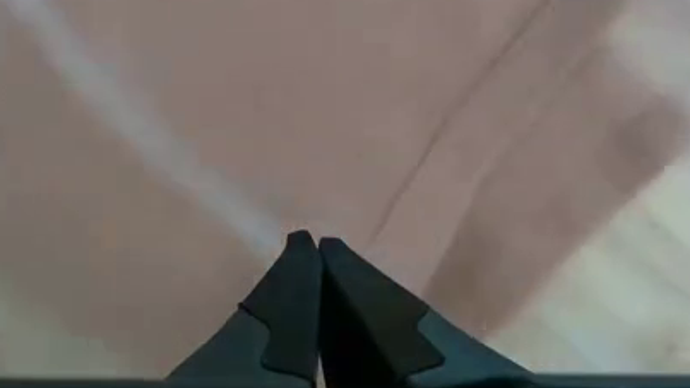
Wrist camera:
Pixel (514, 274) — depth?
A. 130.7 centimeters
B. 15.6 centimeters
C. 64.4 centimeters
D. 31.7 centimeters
B

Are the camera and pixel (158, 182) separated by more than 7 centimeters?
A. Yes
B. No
A

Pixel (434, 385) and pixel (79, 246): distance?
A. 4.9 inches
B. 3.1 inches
A

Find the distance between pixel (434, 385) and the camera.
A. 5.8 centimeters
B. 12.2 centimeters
A

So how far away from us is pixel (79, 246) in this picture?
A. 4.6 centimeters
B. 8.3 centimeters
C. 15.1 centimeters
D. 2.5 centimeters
C

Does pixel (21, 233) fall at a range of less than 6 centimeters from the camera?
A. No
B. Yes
A

